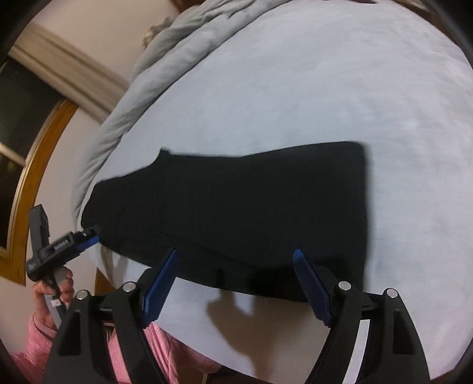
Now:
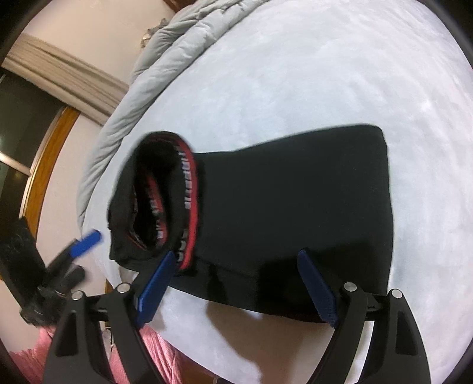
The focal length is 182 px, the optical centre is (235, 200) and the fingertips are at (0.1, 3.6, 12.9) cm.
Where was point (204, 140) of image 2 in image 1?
[209, 144]
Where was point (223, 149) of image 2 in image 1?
[228, 154]
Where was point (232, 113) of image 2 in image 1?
[237, 120]
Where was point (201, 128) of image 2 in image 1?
[205, 132]
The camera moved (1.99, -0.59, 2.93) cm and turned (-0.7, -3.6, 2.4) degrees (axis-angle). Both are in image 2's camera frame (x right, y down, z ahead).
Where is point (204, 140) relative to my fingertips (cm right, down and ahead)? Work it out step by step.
Same point in image 1: (209, 144)
Lens distortion: small
With the camera's turn undone = (209, 144) rotated by (0.7, 3.6, -2.4) degrees = (218, 143)
Shift in x = 218 - 204 = 14 px
Pixels from centre = 218 - 235 = -17 px
Depth = (focal length * move right - pixels from centre * move ahead) / shift = (182 * 1.99 - (-17) * 2.93) / 14 = (362.18 - (-49.81)) / 14 = 411.99 / 14 = 29.4 cm
Right of the camera ≈ -5.2 cm
Down from the camera ≈ -10.2 cm
Offset = (right, down, depth) - fingertips = (-5.2, -10.2, 29.4) - (0.1, 3.6, 12.9) = (-5.3, -13.8, 16.5) cm
Would closing now pinch that exact spot? no
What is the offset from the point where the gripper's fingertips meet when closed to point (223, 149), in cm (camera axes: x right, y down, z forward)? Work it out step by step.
Same point in image 1: (228, 154)
Lens distortion: small
With the camera's turn undone = (228, 154) rotated by (0.7, 3.6, -2.4) degrees = (237, 152)
Shift in x = 237 - 223 = 14 px
Pixels from centre = 237 - 235 = 2 px
Depth = (focal length * move right - pixels from centre * move ahead) / shift = (182 * 1.99 - 2 * 2.93) / 14 = (362.18 - 5.86) / 14 = 356.32 / 14 = 25.5 cm
Right of the camera ≈ -1.6 cm
Down from the camera ≈ -7.3 cm
Offset = (right, down, depth) - fingertips = (-1.6, -7.3, 25.5) - (0.1, 3.6, 12.9) = (-1.7, -10.9, 12.6) cm
Would closing now pinch that exact spot? no
